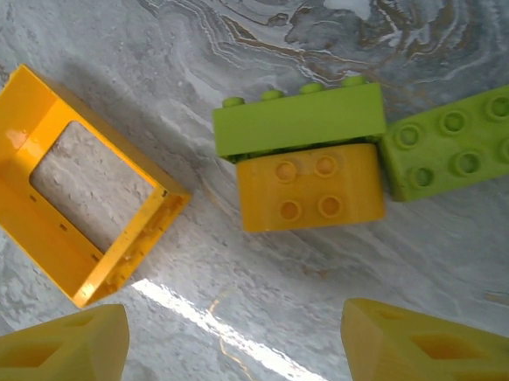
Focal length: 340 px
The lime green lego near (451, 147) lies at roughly 0.127 meters from the camera.
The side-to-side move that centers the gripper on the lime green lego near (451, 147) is 0.082 meters to the right.
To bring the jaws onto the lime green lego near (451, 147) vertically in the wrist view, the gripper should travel 0.032 meters up.
